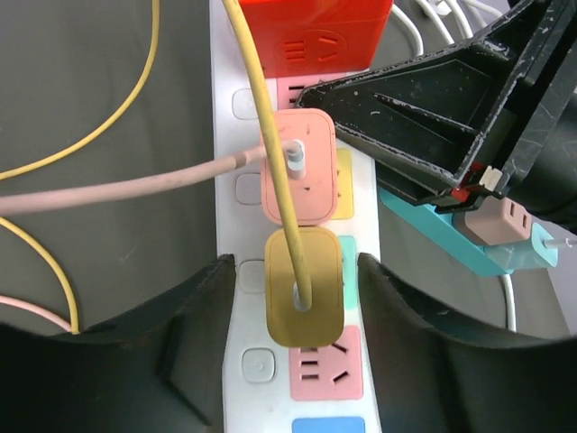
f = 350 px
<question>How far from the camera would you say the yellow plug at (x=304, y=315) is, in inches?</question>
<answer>5.0 inches</answer>
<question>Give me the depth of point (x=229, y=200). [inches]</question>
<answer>6.6 inches</answer>
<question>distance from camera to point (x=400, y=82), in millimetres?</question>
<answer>159 millimetres</answer>
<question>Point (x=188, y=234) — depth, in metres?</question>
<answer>0.216 metres</answer>
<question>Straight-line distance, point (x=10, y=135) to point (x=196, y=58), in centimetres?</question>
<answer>12.2 centimetres</answer>
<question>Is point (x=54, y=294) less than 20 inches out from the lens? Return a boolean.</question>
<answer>True</answer>
